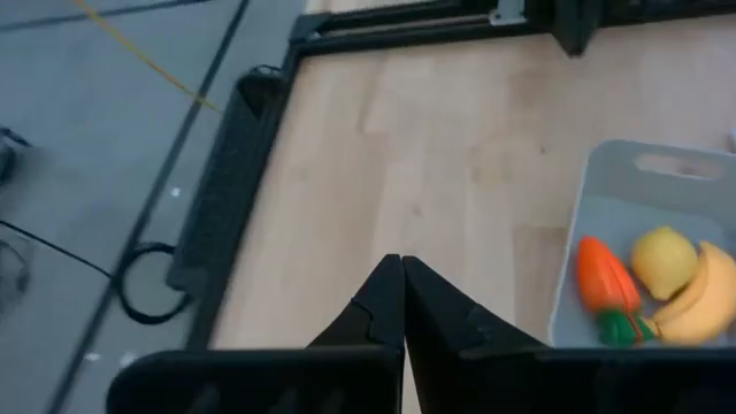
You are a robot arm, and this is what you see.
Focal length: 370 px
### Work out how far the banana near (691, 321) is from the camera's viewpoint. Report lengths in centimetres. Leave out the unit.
27.8

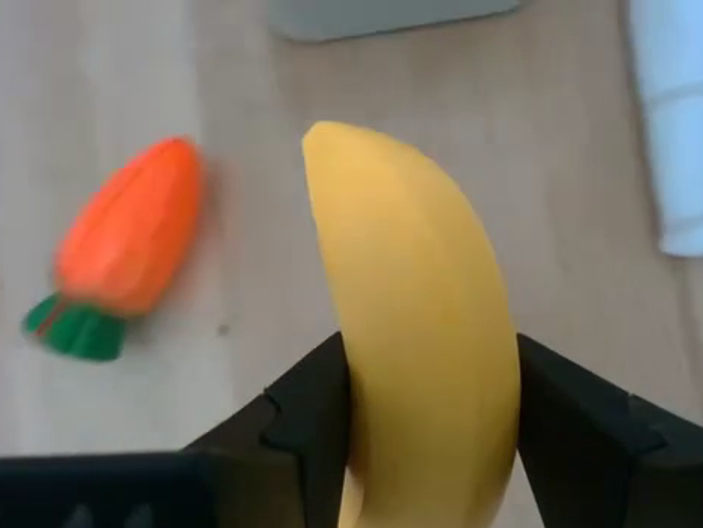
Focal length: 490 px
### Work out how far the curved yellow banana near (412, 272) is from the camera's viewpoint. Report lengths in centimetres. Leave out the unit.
8.0

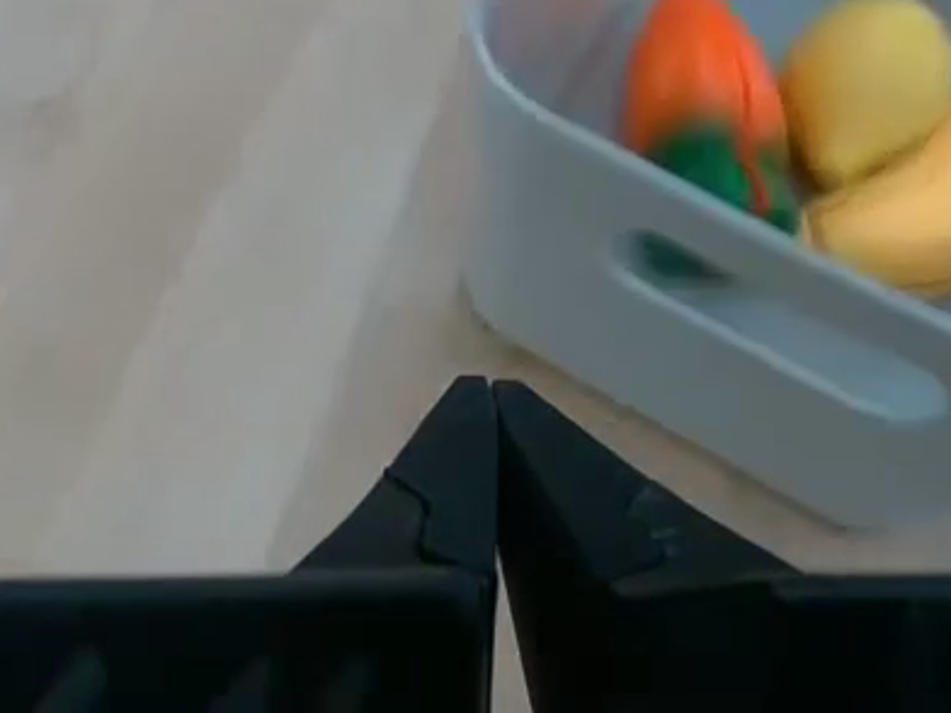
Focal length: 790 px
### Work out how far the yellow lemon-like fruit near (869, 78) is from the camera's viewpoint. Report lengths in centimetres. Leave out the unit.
20.0

